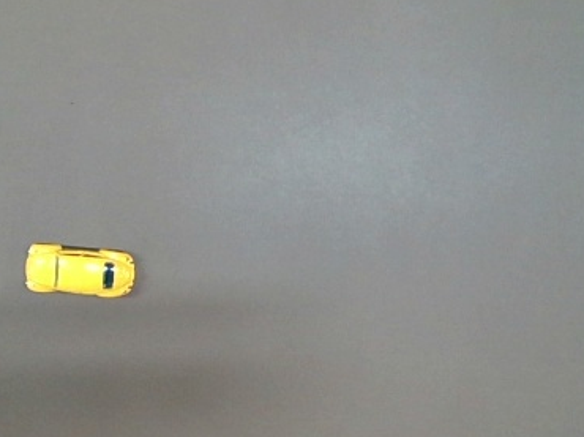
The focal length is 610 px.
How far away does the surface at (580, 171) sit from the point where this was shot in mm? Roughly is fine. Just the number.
627

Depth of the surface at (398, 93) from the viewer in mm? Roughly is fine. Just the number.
615

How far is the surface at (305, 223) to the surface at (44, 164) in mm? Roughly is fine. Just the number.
265

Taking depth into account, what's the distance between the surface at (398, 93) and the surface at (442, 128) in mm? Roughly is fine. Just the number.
56

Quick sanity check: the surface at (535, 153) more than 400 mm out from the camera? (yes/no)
Yes.

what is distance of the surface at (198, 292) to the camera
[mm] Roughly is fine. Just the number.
604

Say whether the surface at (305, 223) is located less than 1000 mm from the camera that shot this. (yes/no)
Yes.

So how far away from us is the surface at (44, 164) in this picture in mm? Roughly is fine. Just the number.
594

